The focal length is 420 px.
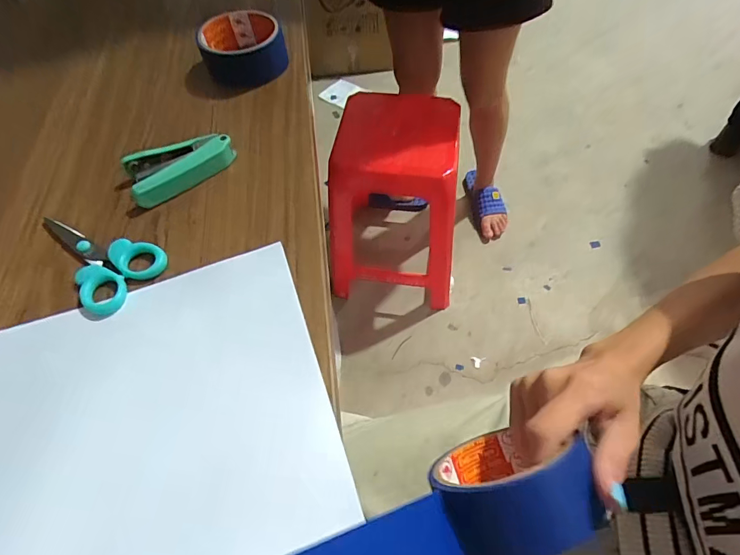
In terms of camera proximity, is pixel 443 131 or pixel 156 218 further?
pixel 443 131

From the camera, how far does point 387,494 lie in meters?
0.408

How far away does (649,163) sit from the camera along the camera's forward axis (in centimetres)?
134.0

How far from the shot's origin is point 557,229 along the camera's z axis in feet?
4.040

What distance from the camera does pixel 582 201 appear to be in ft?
4.271

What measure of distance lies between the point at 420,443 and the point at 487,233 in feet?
2.947

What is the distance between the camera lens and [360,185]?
884mm

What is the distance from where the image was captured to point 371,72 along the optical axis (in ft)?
5.303

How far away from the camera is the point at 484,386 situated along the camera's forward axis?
3.302 feet

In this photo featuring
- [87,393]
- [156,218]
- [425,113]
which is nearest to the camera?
[87,393]

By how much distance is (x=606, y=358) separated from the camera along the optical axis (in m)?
0.273

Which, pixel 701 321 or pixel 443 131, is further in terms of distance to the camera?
pixel 443 131

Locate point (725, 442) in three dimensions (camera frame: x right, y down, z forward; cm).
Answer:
(18.7, 8.7, 21.1)

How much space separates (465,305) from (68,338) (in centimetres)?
94.7

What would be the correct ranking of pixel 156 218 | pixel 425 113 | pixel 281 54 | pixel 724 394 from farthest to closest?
1. pixel 425 113
2. pixel 281 54
3. pixel 156 218
4. pixel 724 394

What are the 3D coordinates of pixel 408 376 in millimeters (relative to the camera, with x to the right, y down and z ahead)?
(98, 243, 1029)

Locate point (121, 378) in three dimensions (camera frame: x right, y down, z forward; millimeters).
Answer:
(-169, 69, 297)

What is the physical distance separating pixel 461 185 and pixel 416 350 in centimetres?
58.2

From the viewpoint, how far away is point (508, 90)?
3.874ft

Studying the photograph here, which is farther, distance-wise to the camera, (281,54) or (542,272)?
(542,272)

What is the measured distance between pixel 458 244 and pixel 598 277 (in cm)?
40.3

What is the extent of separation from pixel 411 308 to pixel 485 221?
0.354 m

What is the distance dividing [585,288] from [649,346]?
0.954 meters
